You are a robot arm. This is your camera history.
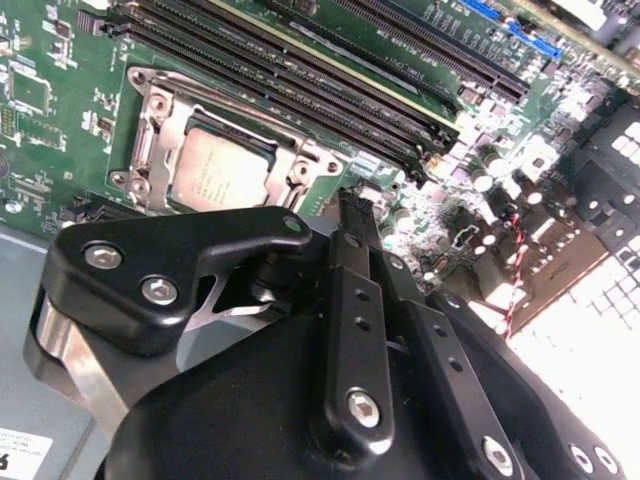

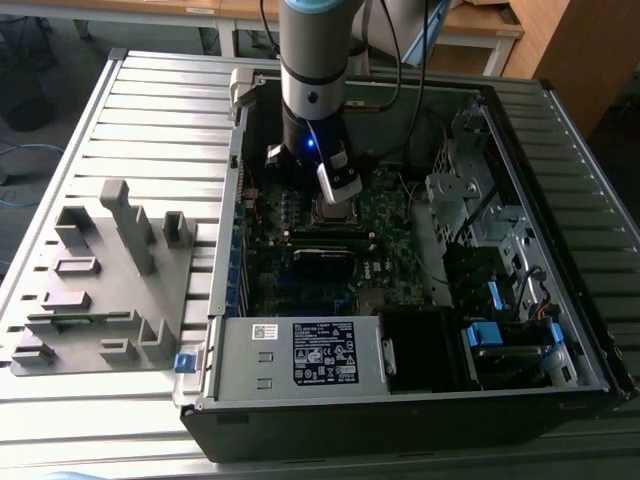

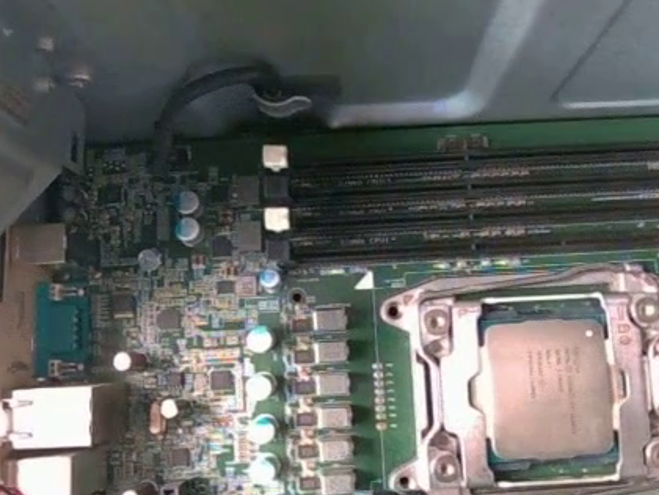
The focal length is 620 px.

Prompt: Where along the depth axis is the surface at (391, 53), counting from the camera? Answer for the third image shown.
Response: The depth is 17.9 cm.

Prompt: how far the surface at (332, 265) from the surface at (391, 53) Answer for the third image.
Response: roughly 7.0 cm

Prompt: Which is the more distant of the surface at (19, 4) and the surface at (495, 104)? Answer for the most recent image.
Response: Farther: the surface at (495, 104)

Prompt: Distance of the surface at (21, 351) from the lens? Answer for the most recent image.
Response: Depth: 19.1 cm.

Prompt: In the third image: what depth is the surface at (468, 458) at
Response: Estimated at 19.1 cm.

